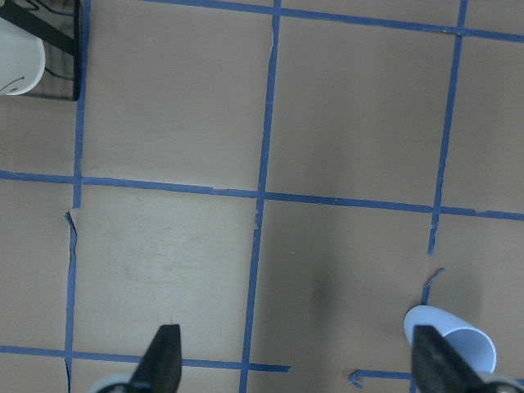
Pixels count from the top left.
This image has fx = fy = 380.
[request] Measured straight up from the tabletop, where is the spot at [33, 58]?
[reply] approximately 74mm
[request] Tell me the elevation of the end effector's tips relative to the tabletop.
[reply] approximately 350mm
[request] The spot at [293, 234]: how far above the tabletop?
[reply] approximately 0mm
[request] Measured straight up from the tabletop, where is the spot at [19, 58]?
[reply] approximately 94mm
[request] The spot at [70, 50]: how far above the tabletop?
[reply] approximately 16mm
